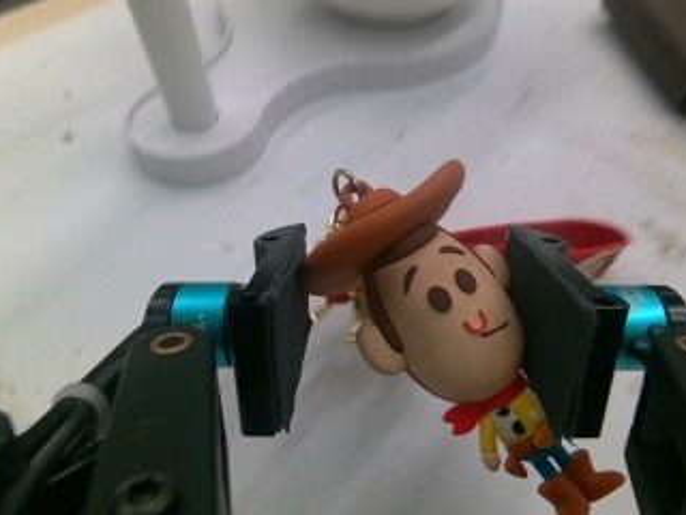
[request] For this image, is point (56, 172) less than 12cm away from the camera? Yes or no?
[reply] no
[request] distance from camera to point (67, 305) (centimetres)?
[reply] 16.1cm
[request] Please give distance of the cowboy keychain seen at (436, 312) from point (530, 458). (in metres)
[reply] 0.028m
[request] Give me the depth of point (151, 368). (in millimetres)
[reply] 65mm
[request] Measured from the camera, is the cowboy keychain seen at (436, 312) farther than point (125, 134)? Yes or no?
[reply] no
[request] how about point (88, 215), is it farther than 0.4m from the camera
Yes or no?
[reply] no
